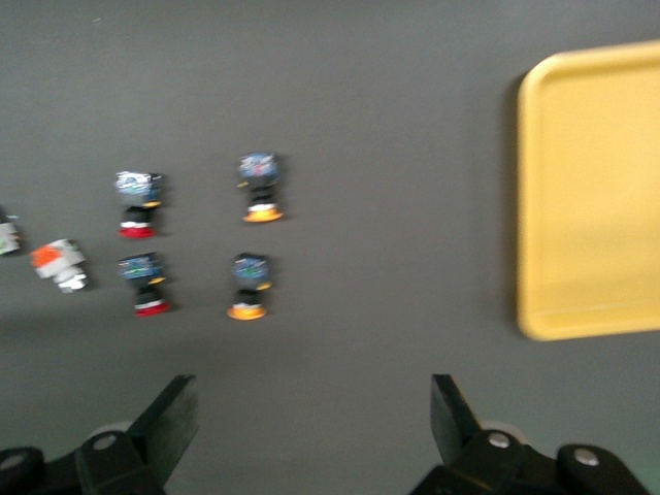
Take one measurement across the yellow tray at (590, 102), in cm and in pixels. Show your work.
Actual span ≈ 33.3 cm
Edges: (588, 50), (588, 335)
Span in pixels = 335 - 50 = 285 px
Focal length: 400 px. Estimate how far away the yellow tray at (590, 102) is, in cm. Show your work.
Distance from the camera = focal length · actual span / span in pixels = 400 · 33.3 / 285 = 46.7 cm
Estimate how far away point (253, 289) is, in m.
0.490
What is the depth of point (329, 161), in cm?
47.5
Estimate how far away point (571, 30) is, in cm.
43.4
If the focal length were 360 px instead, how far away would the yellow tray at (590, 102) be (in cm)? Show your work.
Distance from the camera = focal length · actual span / span in pixels = 360 · 33.3 / 285 = 42.1 cm
